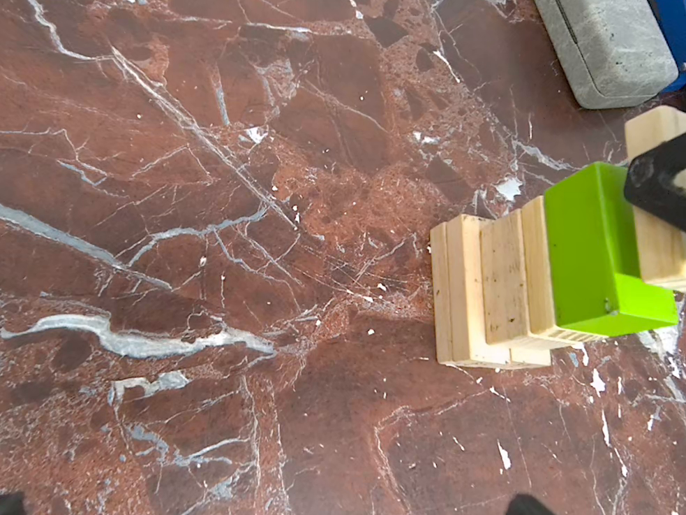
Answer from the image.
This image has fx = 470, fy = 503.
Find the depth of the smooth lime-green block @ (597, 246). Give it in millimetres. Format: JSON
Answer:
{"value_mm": 206}
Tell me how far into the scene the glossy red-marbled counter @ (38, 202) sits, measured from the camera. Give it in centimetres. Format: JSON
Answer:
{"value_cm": 21.2}
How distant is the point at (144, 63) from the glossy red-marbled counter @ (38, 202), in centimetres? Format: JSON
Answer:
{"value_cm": 9.7}
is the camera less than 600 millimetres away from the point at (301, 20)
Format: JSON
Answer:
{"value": true}
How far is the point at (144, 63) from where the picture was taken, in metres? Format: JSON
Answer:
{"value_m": 0.255}
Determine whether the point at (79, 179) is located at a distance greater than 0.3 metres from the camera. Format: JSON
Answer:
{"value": false}
